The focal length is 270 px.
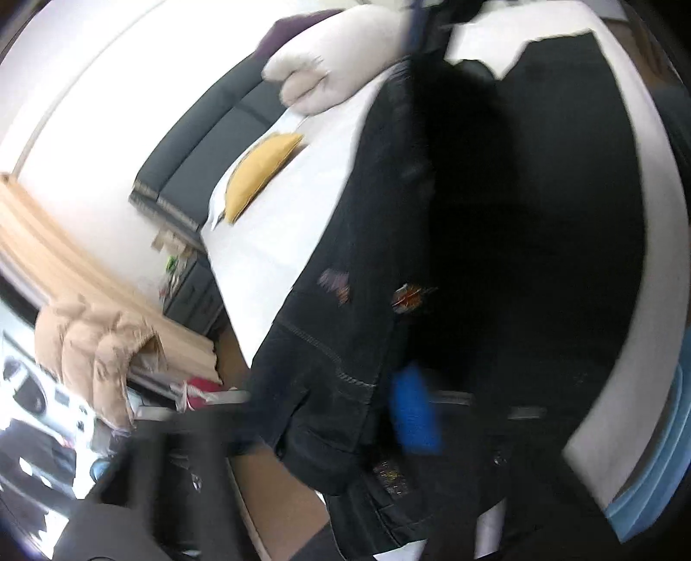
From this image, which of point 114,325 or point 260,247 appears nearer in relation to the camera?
point 260,247

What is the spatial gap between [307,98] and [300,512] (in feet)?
6.070

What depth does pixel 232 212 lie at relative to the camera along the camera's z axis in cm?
98.2

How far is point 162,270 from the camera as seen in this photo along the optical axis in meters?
1.732

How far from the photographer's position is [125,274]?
1.580m

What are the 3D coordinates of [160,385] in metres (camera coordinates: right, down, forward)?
(-0.860, 0.486, 1.036)

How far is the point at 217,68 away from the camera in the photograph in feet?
4.683

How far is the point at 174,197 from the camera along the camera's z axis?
156.7cm

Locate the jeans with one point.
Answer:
[497, 259]

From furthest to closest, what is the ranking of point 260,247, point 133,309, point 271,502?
point 133,309, point 271,502, point 260,247

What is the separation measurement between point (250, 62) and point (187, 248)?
1530mm

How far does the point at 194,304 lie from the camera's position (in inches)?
64.12

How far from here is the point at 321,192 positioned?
0.525 m

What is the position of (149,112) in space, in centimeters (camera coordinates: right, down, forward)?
(-139.7, -127.1, 131.2)

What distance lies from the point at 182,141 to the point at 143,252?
86.2cm

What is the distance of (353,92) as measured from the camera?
934 millimetres

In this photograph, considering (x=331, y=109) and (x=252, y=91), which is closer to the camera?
(x=331, y=109)

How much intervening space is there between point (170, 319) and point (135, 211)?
0.855m
